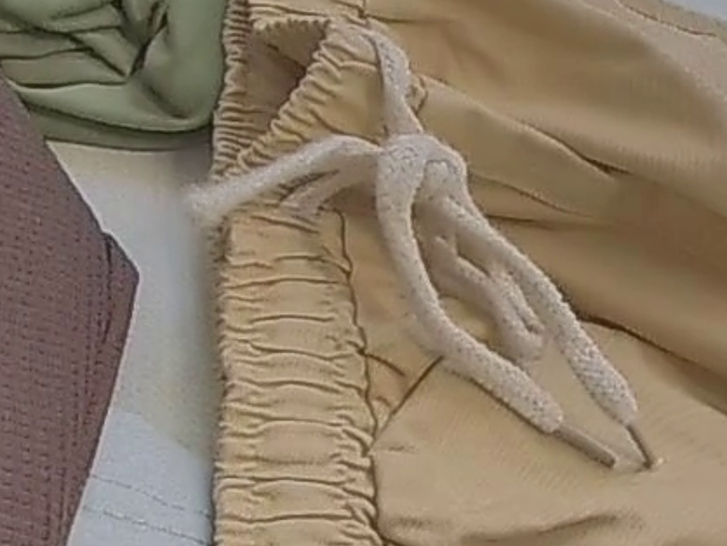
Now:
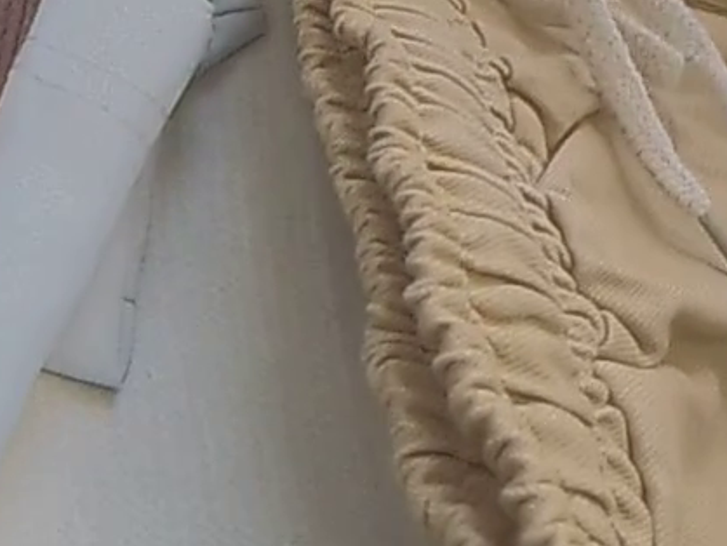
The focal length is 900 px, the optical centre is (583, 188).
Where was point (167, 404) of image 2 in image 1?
out of view
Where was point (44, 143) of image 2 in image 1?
out of view
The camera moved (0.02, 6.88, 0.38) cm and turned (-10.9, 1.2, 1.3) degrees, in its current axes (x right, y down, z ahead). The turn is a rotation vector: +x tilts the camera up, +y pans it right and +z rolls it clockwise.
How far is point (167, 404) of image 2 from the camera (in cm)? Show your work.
Same point in image 1: out of view, so can't triangulate
Depth by eye ≈ 11.9 cm
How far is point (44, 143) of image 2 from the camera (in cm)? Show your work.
Same point in image 1: out of view, so can't triangulate
Depth by eye ≈ 11.6 cm
